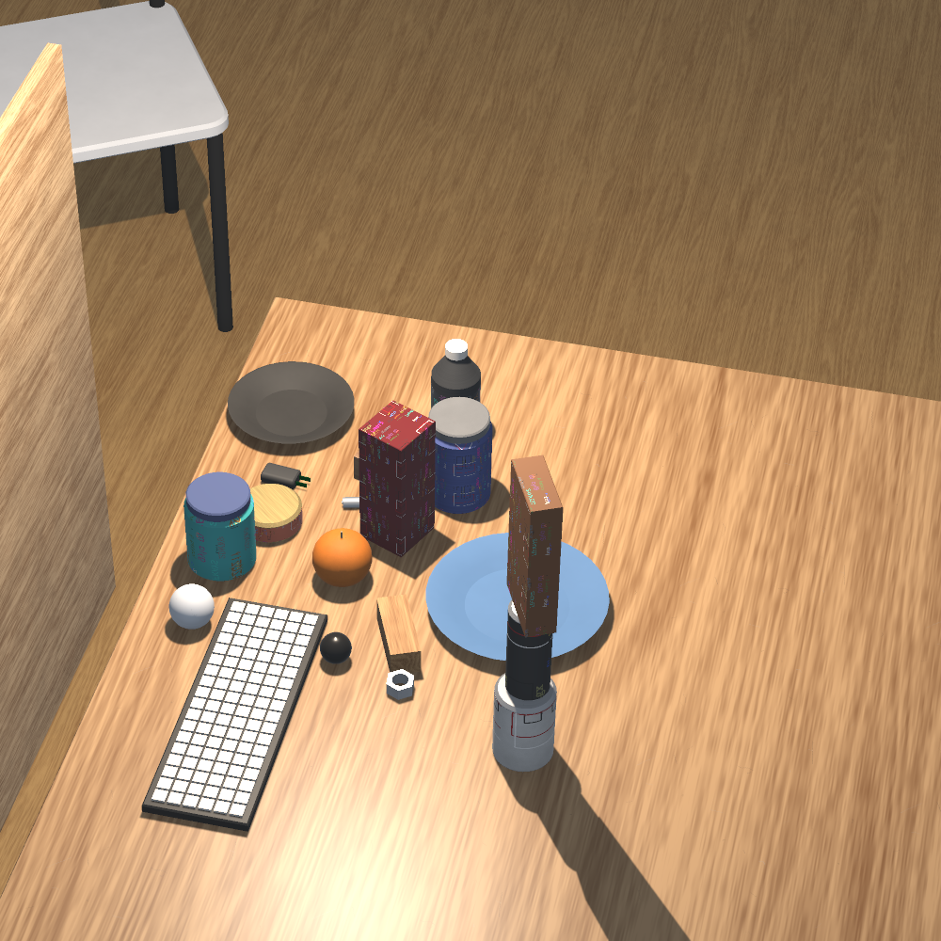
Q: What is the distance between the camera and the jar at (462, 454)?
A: 3.47 m
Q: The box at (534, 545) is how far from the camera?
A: 2.94 m
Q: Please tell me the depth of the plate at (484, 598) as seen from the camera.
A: 3.43 m
